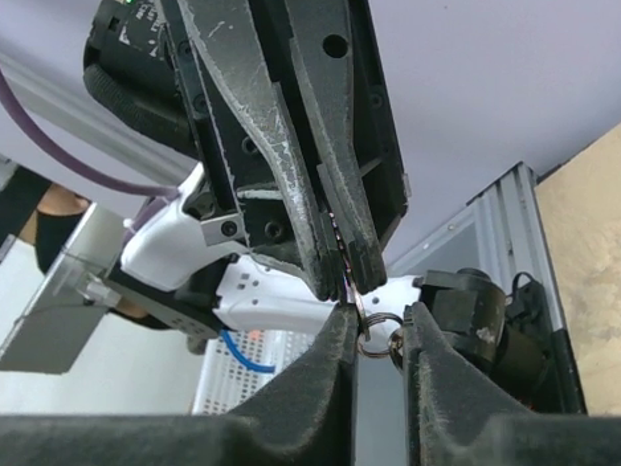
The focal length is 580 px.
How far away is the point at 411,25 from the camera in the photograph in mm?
605

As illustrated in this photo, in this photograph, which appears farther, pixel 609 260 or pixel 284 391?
pixel 609 260

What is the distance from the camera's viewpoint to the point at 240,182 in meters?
0.20

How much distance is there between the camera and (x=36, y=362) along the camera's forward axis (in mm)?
1260

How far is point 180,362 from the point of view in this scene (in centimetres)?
295.6

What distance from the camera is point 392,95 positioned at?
67.1cm

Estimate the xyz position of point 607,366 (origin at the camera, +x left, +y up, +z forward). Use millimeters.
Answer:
(-256, -115, 463)

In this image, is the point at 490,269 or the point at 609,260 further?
the point at 490,269

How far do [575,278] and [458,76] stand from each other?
260 millimetres

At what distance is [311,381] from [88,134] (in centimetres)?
70.2

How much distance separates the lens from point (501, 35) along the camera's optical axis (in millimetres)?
597

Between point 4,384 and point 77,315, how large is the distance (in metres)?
1.54

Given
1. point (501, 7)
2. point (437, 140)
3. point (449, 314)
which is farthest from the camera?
point (437, 140)

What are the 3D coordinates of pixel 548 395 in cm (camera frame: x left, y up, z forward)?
(-21.4, -14.6, 48.9)

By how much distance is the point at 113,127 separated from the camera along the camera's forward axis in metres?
0.73

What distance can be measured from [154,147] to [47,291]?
59.9 cm

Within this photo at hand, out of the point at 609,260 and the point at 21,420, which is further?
the point at 609,260

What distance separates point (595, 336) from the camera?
0.49m

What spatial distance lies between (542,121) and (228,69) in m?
0.58

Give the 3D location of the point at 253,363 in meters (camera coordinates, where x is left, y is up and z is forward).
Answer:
(0.088, -0.209, 0.934)

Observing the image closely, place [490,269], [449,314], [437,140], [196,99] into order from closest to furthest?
[196,99]
[449,314]
[490,269]
[437,140]

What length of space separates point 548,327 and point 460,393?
502 millimetres

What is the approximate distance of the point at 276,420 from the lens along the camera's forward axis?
2.96 inches
